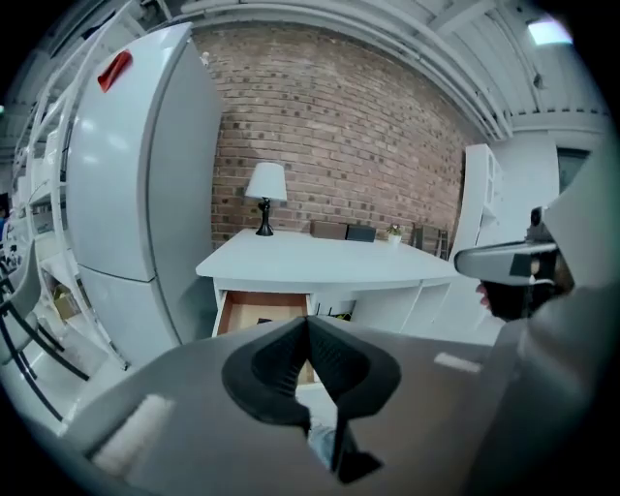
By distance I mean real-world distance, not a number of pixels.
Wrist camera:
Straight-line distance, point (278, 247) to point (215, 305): 68.5 centimeters.
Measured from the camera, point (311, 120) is 76.4 centimeters away.
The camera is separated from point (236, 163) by 75.7 centimeters.
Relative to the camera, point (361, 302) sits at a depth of 104.5 centimeters.
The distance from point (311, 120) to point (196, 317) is 130.4 centimeters.
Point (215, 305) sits 84.9 centimeters from the camera.
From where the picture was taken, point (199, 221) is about 61.8 centimeters away.
